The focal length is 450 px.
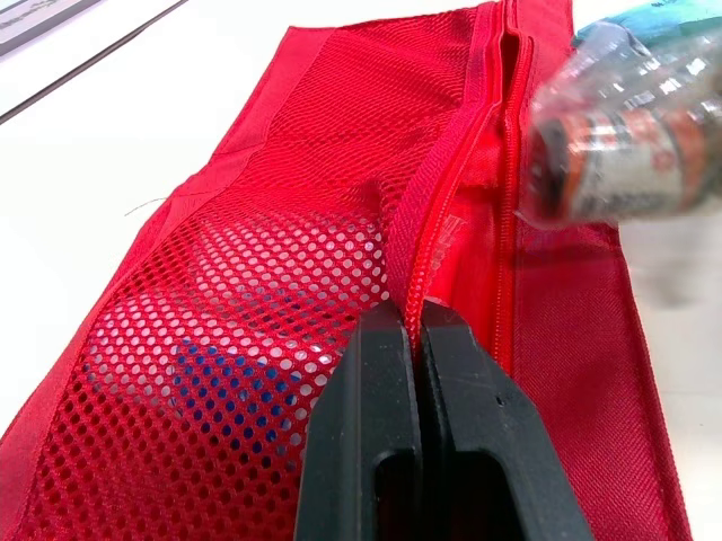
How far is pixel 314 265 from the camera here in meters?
0.124

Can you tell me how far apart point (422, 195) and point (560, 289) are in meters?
0.054

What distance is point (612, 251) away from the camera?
0.434 ft

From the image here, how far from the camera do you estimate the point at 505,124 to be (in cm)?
14.5

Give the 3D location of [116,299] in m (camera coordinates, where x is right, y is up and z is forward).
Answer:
(-0.077, -0.009, 0.137)

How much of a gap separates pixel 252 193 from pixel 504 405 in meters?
0.131

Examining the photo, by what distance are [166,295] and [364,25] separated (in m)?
0.193

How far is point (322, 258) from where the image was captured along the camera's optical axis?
4.93 inches

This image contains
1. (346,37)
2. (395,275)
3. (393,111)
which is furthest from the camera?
(346,37)

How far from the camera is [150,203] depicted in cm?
23.1

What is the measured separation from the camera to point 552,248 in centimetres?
13.3

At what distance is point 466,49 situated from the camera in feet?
0.631

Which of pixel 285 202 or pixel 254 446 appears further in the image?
pixel 285 202

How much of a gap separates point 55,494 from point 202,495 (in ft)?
0.122

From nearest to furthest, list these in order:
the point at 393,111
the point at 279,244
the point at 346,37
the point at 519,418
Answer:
the point at 519,418, the point at 279,244, the point at 393,111, the point at 346,37

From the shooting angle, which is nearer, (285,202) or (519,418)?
(519,418)

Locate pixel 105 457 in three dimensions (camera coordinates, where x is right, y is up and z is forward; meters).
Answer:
(-0.060, -0.043, 0.102)

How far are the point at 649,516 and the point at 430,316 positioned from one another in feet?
0.222

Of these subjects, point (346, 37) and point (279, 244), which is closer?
point (279, 244)

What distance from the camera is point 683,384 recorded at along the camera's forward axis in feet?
0.366

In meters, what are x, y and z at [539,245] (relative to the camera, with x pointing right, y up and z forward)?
(0.053, 0.008, 0.133)

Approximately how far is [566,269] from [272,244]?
87 millimetres

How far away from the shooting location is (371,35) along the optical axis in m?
0.235
